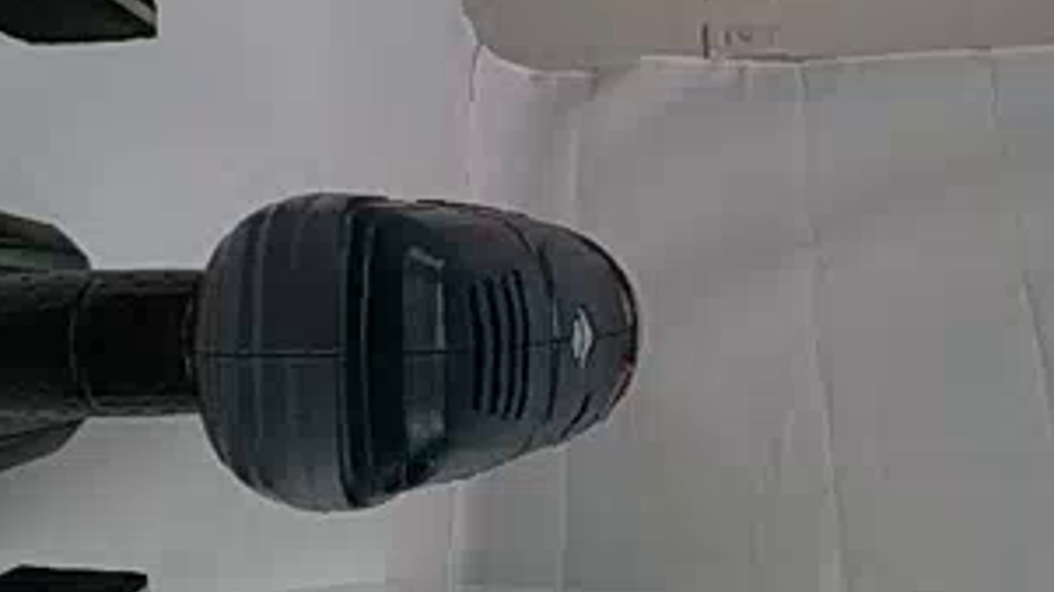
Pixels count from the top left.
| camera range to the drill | 4 inches. |
